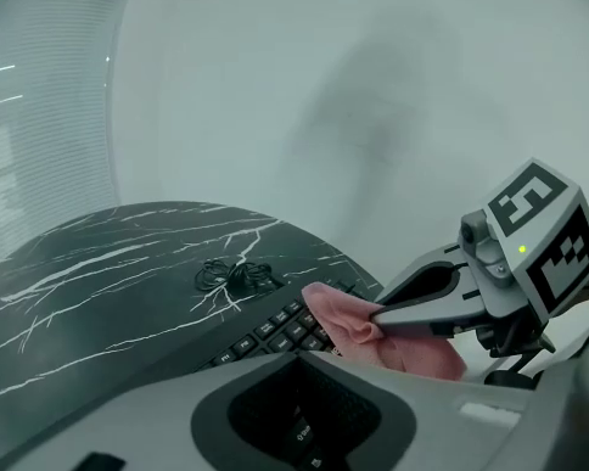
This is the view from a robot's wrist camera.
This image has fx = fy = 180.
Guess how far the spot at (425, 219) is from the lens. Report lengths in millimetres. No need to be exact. 473
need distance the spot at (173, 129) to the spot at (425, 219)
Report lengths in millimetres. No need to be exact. 1147
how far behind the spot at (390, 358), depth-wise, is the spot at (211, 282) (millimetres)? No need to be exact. 77
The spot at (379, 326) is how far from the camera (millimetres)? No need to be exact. 146
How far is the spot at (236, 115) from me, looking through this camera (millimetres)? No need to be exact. 624
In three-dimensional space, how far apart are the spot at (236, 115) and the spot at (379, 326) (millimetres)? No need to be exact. 779
